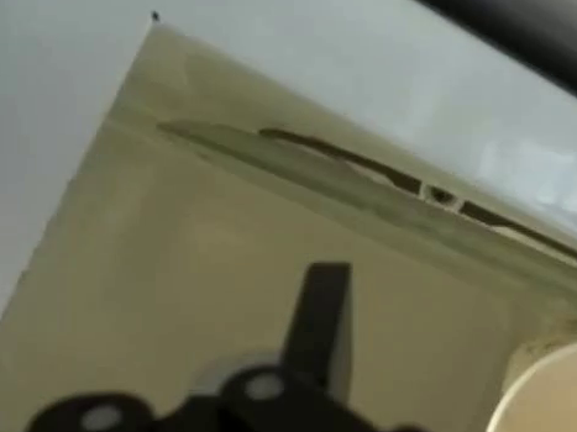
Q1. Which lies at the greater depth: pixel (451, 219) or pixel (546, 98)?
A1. pixel (451, 219)

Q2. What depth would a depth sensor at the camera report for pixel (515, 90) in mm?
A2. roughly 199 millimeters

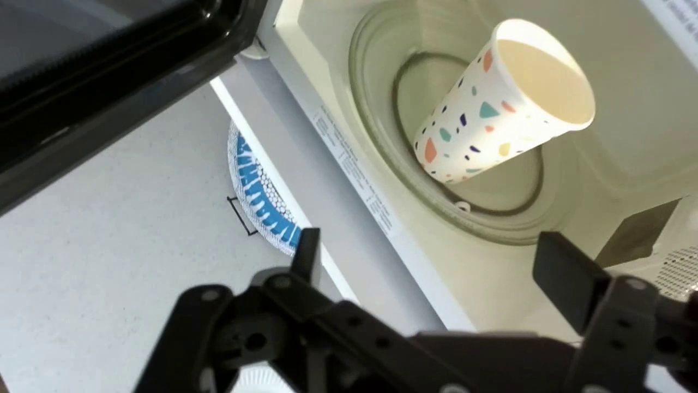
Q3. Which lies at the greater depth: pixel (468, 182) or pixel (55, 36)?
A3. pixel (468, 182)

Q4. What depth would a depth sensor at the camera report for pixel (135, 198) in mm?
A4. roughly 767 millimeters

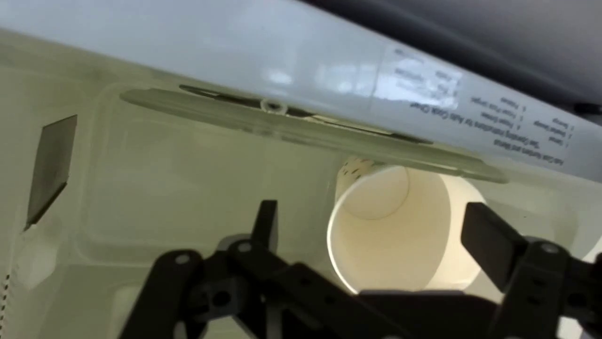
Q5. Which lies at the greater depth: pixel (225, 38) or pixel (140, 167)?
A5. pixel (140, 167)

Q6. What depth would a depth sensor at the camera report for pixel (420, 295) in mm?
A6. roughly 92 millimeters

